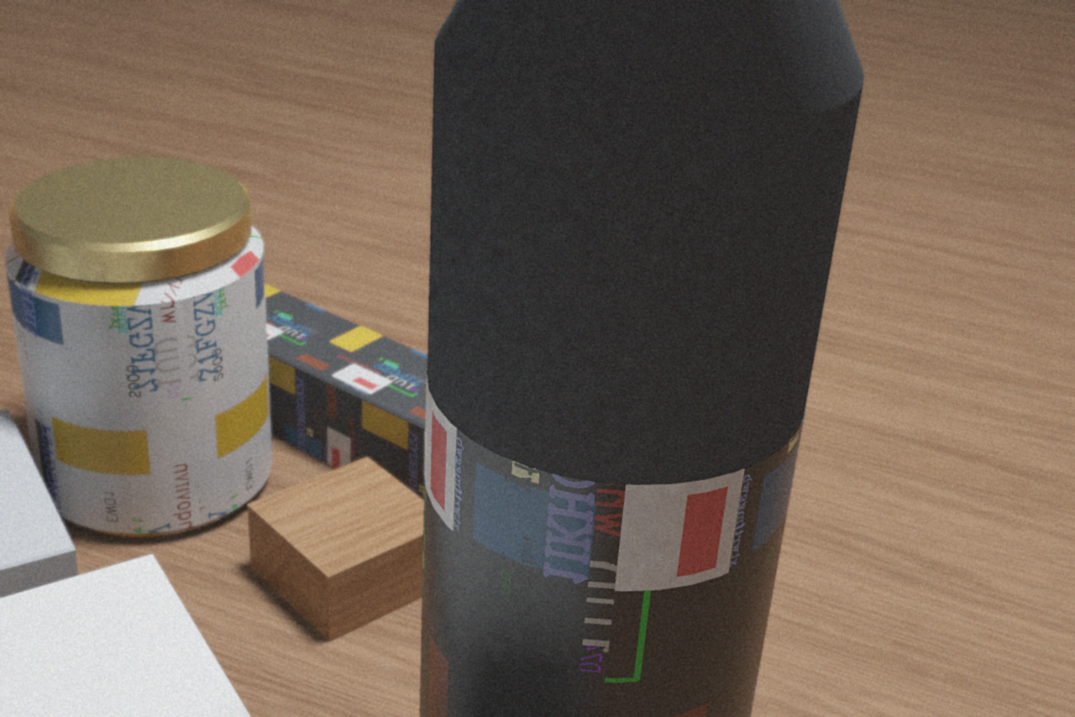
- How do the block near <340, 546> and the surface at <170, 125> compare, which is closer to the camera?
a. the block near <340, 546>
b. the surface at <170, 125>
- a
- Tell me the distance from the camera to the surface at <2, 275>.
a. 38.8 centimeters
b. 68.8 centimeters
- b
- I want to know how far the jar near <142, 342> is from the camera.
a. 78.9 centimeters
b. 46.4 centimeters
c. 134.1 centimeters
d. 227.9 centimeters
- b
